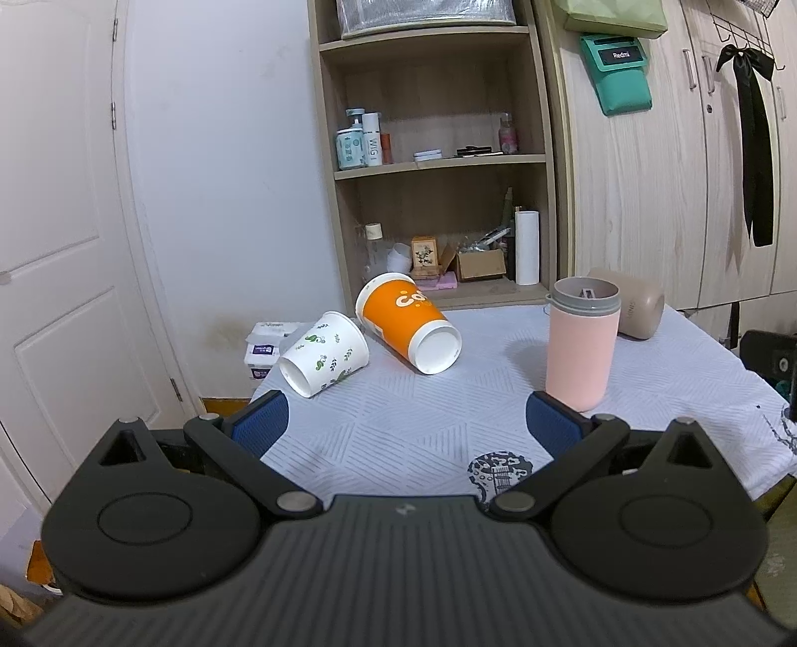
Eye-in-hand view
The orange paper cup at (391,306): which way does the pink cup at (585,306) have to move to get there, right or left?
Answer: left
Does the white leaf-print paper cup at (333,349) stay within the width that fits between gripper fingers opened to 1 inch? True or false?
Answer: false
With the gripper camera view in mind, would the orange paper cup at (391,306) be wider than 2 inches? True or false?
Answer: true
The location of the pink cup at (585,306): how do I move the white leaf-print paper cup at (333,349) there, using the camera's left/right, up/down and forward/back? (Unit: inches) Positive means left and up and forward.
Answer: [-8.4, 1.7, -4.6]
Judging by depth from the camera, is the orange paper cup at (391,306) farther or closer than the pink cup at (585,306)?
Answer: farther
